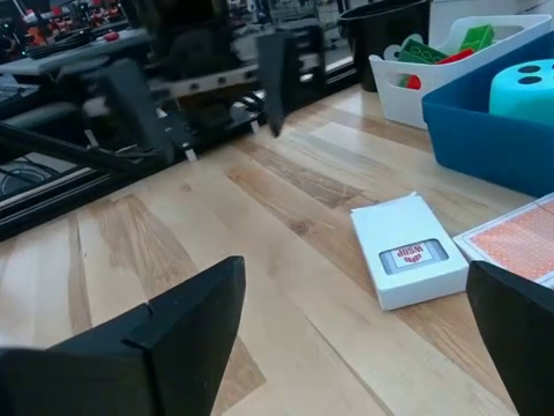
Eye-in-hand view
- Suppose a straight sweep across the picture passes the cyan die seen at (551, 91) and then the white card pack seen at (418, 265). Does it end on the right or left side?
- Left
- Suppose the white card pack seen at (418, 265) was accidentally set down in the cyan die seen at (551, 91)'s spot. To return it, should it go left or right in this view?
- Left
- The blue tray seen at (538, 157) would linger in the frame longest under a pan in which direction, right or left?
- Right
